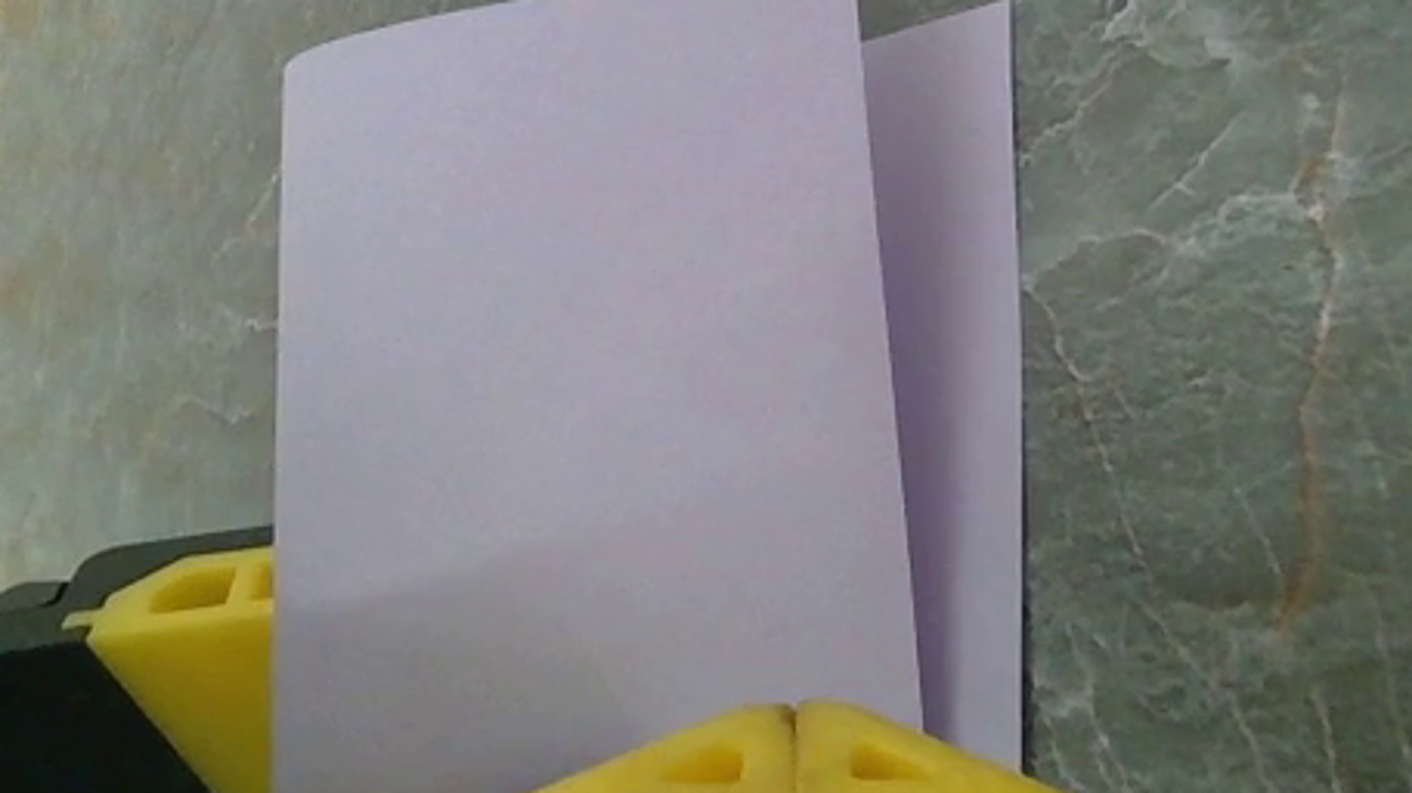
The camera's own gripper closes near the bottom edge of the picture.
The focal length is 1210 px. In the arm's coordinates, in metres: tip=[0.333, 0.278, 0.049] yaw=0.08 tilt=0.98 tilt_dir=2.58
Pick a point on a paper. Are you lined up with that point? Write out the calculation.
Paper: at (936, 78)
Where the gripper would land if lowered vertically: (1053, 699)
Offset right in the picture ≈ -0.012 m
Offset up in the picture ≈ 0.060 m
Picture right, in the arm's axes = (cos(yaw), sin(yaw)) = (cos(0.08), sin(0.08)) = (0.997, 0.080)
Picture up, in the arm's axes = (-sin(yaw), cos(yaw)) = (-0.080, 0.997)
Move = offset right × picture right + offset up × picture up = -0.012 × (0.997, 0.080) + 0.060 × (-0.080, 0.997) = (-0.017, 0.059) m
Target = tip + move = (0.333, 0.278) + (-0.017, 0.059) = (0.316, 0.337) m
Length of the move = √((-0.017)² + 0.059²) = 0.061 m
Lined up (within 0.02 m)? 0.061 ≥ 0.02, so no
